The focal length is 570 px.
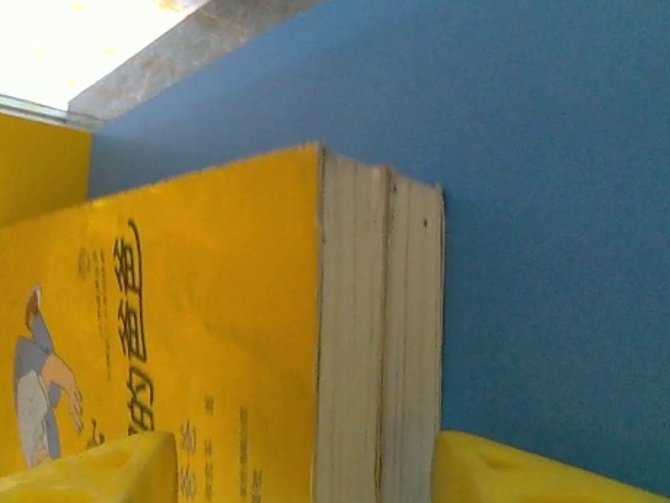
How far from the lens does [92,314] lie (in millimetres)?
155

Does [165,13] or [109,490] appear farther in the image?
[165,13]

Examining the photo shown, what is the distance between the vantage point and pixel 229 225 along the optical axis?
10.4 centimetres

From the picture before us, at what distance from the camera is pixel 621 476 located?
3.36 inches

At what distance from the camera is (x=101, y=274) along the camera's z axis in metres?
0.150

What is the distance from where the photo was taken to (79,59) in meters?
0.649

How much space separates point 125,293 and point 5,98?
0.799 m

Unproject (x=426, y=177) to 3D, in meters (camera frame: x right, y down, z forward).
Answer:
(0.018, -0.015, 0.118)

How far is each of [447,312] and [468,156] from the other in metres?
0.030

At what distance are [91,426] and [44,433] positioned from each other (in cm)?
4.6

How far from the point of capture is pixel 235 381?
10.1 cm

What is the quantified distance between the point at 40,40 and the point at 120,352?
0.592 m

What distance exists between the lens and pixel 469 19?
11.2 centimetres

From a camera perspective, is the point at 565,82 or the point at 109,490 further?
the point at 565,82

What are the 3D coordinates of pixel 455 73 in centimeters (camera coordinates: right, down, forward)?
(2.4, -3.5, 11.4)

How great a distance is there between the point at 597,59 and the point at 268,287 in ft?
0.213

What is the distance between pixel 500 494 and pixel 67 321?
142mm

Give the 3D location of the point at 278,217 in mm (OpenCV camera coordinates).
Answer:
(-9, -6, 94)

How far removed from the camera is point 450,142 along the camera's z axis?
114 millimetres

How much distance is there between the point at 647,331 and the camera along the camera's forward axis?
8.4cm

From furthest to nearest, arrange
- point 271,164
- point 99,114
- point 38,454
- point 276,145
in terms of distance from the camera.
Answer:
point 99,114 > point 38,454 > point 276,145 > point 271,164

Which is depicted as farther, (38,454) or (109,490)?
(38,454)

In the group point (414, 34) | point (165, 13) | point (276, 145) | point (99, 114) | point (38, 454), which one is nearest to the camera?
point (414, 34)
